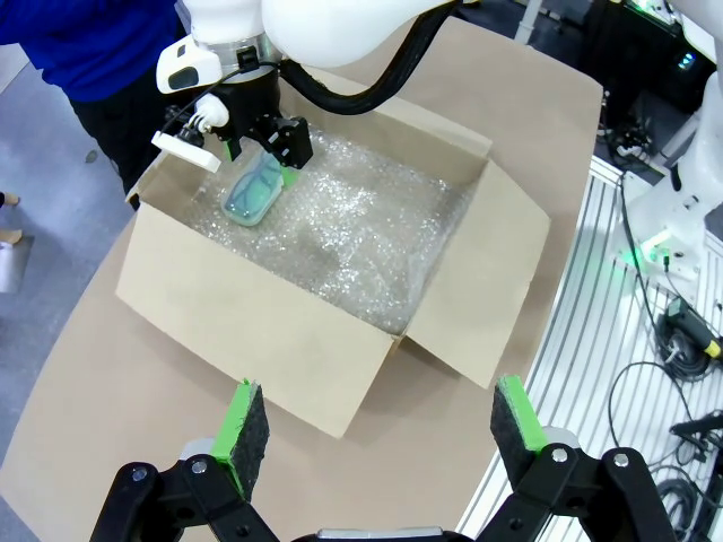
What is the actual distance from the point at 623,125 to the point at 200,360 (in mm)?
2145

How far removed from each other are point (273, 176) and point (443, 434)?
39.7cm

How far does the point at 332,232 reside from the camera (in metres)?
0.536

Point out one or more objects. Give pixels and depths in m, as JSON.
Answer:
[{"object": "case", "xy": [254, 192], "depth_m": 0.530}]

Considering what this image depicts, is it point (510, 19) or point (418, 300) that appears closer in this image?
point (418, 300)

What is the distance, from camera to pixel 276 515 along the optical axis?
1.361ft

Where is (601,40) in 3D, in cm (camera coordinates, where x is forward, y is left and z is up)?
(134.9, -104.4, 103.1)

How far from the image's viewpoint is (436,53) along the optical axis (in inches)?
27.01

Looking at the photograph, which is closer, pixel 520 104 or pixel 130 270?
pixel 130 270

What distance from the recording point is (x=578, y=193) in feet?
1.909

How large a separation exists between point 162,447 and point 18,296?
1673mm

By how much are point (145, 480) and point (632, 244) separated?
87.3 centimetres

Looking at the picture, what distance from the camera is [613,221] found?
0.747 m

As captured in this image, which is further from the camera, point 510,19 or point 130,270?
point 510,19

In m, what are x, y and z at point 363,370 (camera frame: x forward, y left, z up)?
(0.401, -0.002, -0.093)

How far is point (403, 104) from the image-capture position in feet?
1.890

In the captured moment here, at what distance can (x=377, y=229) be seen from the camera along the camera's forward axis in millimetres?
538

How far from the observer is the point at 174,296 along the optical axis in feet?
1.458
